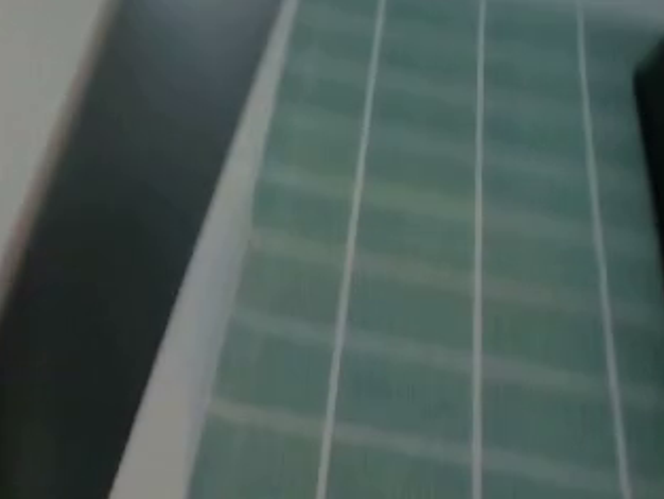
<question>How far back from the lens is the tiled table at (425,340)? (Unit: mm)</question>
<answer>approximately 492 mm</answer>
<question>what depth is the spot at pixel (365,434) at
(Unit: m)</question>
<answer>approximately 0.453 m</answer>
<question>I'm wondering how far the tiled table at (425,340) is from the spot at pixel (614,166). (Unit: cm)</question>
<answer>approximately 16.0 cm</answer>
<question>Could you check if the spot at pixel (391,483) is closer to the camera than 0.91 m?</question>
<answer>yes</answer>
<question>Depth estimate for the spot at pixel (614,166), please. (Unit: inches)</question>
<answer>approximately 23.5 in</answer>
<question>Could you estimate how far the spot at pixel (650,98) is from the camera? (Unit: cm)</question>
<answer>approximately 62.8 cm</answer>
